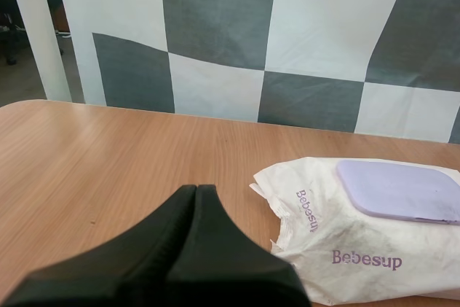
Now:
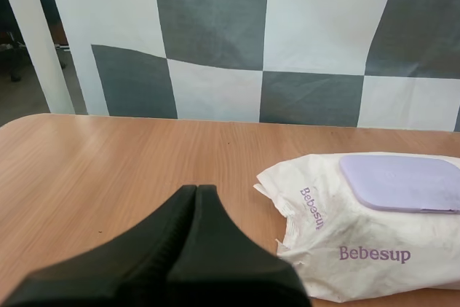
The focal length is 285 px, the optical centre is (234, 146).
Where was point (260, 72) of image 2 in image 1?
[262, 72]
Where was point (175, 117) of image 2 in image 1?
[173, 111]
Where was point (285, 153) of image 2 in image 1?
[282, 154]
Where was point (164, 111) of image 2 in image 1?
[162, 104]
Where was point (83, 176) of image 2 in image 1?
[77, 166]
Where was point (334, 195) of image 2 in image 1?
[330, 199]
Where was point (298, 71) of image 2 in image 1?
[300, 74]
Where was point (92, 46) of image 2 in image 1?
[93, 34]
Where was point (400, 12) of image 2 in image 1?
[404, 21]
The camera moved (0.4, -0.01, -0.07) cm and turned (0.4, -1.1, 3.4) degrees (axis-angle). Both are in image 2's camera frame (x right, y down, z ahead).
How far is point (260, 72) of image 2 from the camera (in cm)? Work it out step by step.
Match in image 1: (262, 72)
Lens distortion: small
Without the rotation = (262, 72) rotated by (-0.4, 1.1, -3.4) degrees = (263, 72)
Shift in x = 263 - 260 = 3 px, too small to triangulate
Estimated depth ~ 42.3 cm
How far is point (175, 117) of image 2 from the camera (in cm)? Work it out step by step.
Match in image 1: (173, 111)
Lens distortion: small
Without the rotation = (173, 111) rotated by (-0.4, 1.1, -3.4) degrees = (177, 117)
Shift in x = 177 - 175 = 2 px, too small to triangulate
Estimated depth ~ 47.6 cm
